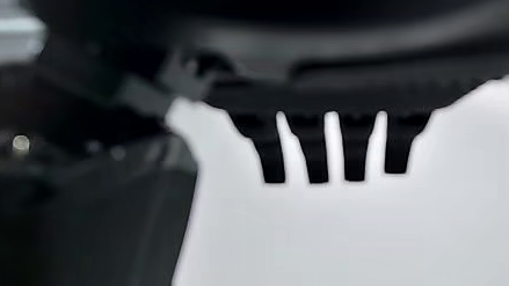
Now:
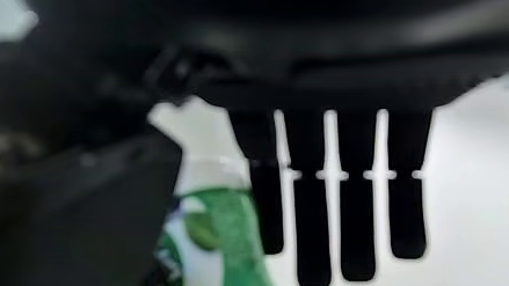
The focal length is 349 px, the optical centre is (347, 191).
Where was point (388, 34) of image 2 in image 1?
on the gripper
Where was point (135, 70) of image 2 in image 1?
on the gripper
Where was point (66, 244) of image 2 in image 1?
on the gripper
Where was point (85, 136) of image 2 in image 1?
on the gripper
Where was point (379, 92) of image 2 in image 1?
on the gripper
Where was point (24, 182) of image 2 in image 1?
on the gripper
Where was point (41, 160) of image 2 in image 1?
on the gripper
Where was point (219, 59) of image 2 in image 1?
on the gripper
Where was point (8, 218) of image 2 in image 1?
on the gripper
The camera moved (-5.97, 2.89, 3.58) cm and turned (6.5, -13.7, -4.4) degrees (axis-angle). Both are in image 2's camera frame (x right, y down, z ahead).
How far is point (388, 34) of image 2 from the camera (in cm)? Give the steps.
In image 1: it moves with the camera, so can't triangulate
Depth ≈ 5.3 cm
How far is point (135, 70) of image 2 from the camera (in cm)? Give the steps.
In image 1: it moves with the camera, so can't triangulate
Depth ≈ 5.8 cm
